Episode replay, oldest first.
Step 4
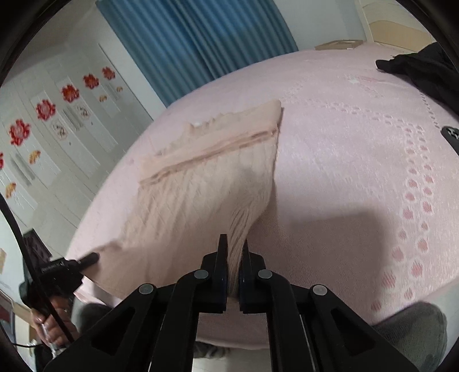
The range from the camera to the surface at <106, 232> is 38.9 centimeters.
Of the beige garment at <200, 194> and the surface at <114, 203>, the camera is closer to the beige garment at <200, 194>.
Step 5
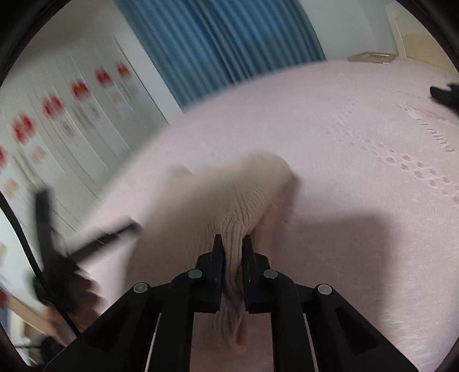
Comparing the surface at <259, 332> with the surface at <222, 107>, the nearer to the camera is the surface at <259, 332>.
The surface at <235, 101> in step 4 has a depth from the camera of 57.9 centimeters.
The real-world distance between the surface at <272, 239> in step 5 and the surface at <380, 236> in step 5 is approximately 12.6 centimeters.
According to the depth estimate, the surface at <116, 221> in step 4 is 39.7 centimeters from the camera.
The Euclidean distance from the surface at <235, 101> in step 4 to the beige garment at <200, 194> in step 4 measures 45.7 centimeters.
